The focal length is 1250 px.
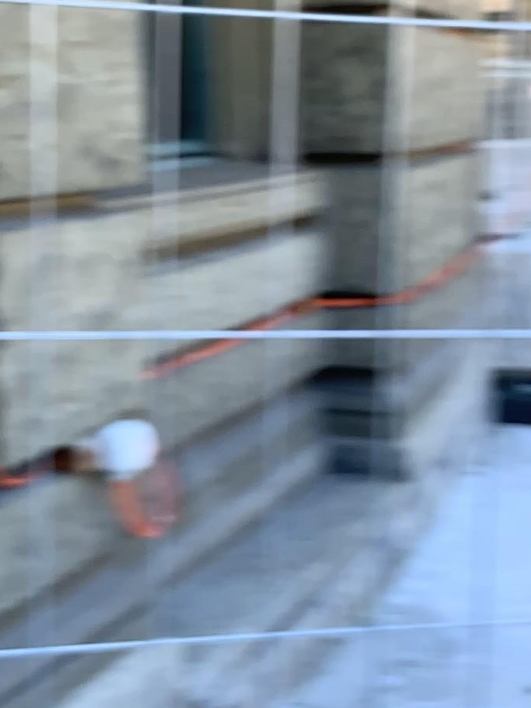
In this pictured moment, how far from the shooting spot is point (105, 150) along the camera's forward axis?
2609mm

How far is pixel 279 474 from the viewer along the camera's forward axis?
13.6 feet

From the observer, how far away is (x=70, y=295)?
256 centimetres

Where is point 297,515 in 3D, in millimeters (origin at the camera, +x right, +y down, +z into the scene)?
(100, 515, 4030)

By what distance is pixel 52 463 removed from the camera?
258 centimetres

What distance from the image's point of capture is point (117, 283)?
2.94 m

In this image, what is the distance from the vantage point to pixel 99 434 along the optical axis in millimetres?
2693

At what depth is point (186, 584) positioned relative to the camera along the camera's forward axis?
11.0ft

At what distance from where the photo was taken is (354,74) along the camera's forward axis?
4505 mm

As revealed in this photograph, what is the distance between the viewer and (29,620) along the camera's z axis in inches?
99.9
